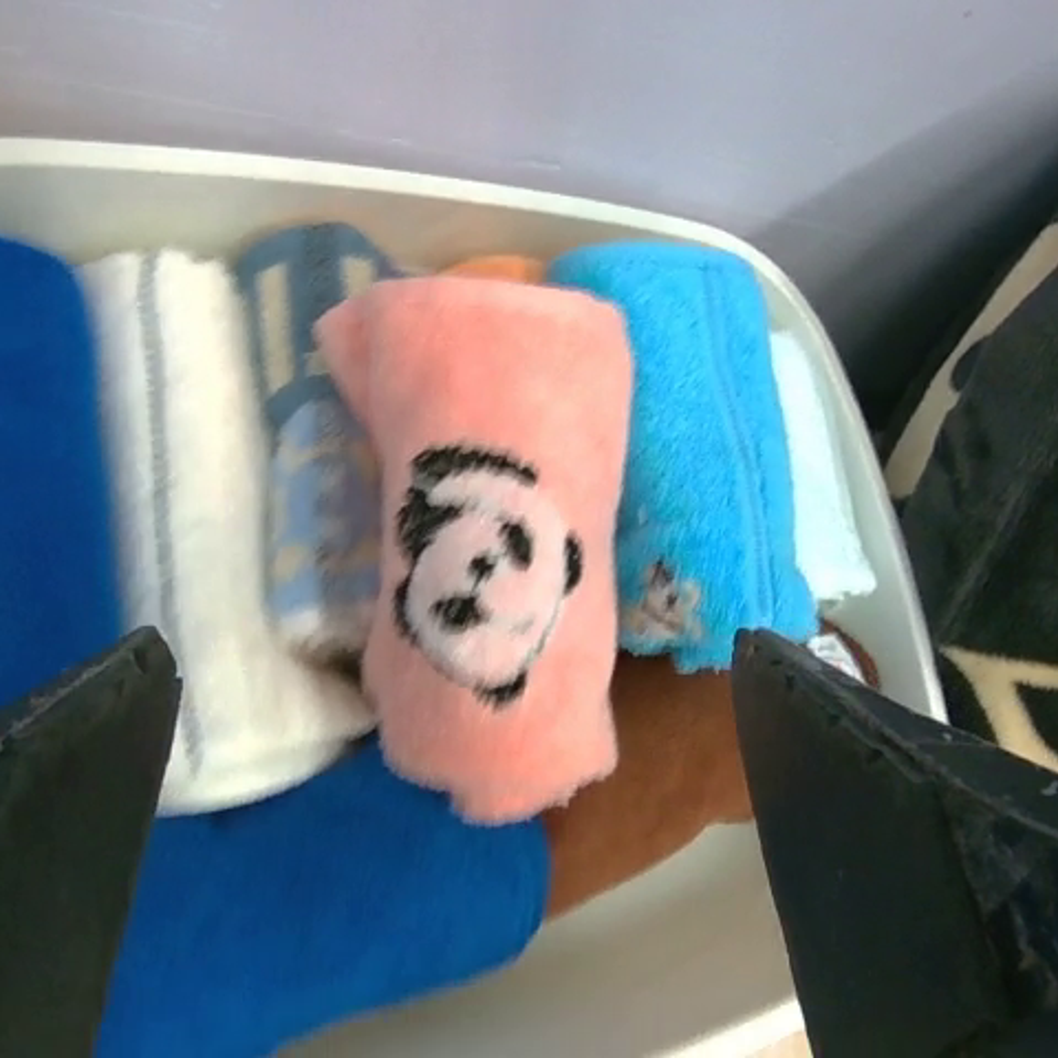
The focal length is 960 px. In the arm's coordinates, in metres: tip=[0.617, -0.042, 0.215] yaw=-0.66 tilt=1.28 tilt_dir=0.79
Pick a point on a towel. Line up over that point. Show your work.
Towel: at (270, 717)
Spot straight below the gripper: (279, 762)
Offset right in the image ≈ -0.004 m
Offset up in the image ≈ 0.011 m
Image right, in the arm's axes = (cos(yaw), sin(yaw)) = (cos(-0.66), sin(-0.66)) = (0.790, -0.613)
Image up, in the arm's axes = (-sin(yaw), cos(yaw)) = (0.613, 0.790)
Move = offset right * image right + offset up * image up = -0.004 * (0.790, -0.613) + 0.011 * (0.613, 0.790) = (0.004, 0.011) m
New position = tip + move = (0.617, -0.042) + (0.004, 0.011) = (0.621, -0.031) m
Length of the move = sqrt(0.004^2 + 0.011^2) = 0.012 m
Lined up to begin with (within 0.02 m)? 0.012 < 0.02, so yes
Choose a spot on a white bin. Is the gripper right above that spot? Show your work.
White bin: at (646, 975)
Spot straight below the gripper: (279, 762)
Offset right in the image ≈ 0.130 m
Offset up in the image ≈ -0.057 m
Image right, in the arm's axes = (cos(yaw), sin(yaw)) = (cos(-0.66), sin(-0.66)) = (0.790, -0.613)
Image up, in the arm's axes = (-sin(yaw), cos(yaw)) = (0.613, 0.790)
Move = offset right * image right + offset up * image up = 0.130 * (0.790, -0.613) + (-0.057) * (0.613, 0.790) = (0.068, -0.125) m
New position = tip + move = (0.617, -0.042) + (0.068, -0.125) = (0.685, -0.167) m
Length of the move = sqrt(0.068^2 + (-0.125)^2) = 0.142 m
Lined up (within 0.02 m)? 0.142 >= 0.02, so no
